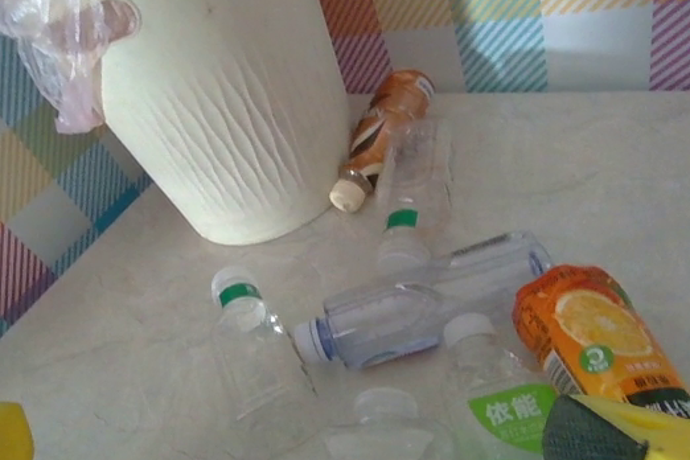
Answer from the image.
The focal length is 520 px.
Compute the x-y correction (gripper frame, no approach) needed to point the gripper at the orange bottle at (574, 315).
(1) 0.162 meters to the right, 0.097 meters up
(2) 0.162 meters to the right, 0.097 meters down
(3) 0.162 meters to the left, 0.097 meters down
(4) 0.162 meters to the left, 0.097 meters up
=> 2
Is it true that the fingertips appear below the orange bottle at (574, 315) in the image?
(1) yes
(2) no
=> 1
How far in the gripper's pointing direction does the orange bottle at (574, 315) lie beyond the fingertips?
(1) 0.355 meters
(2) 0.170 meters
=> 2
